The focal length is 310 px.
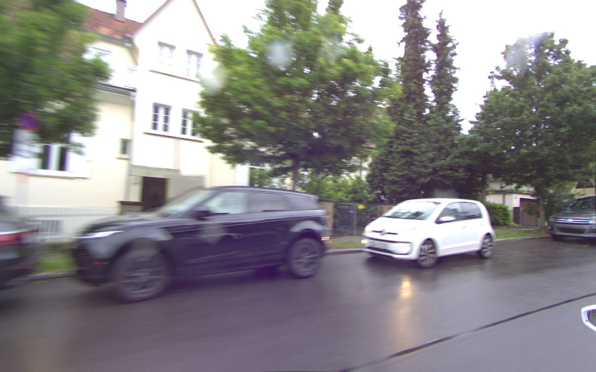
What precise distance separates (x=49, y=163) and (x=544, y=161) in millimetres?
19530

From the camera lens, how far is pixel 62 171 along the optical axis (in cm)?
1116

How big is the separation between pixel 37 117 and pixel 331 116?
639 cm

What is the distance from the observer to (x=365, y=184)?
17.9 m

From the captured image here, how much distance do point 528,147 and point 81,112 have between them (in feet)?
51.3

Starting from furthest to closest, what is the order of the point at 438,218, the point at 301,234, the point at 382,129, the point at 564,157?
the point at 564,157
the point at 382,129
the point at 438,218
the point at 301,234

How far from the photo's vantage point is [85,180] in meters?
11.4

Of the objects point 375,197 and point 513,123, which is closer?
point 513,123

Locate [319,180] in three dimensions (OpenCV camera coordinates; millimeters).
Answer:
(943, -371, 14674)

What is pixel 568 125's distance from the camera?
40.8 ft

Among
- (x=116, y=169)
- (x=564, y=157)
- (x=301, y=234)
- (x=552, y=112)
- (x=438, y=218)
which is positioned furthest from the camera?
(x=552, y=112)

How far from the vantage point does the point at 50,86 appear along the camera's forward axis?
6.07 meters

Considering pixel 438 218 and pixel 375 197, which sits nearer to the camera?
pixel 438 218

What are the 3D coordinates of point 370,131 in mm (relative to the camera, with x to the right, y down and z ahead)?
(2125, -1656, 9257)

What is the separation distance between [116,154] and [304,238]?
998 centimetres

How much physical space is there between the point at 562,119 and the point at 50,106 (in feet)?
55.2

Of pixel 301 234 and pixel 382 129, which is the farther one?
pixel 382 129

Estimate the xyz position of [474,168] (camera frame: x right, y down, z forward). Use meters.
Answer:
(8.67, -0.97, 15.17)

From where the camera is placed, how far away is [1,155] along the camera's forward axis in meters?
6.06

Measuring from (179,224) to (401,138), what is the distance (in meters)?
14.2

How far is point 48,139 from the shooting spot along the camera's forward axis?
669 cm

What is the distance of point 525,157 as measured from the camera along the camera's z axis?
13097 millimetres

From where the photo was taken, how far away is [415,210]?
27.9ft
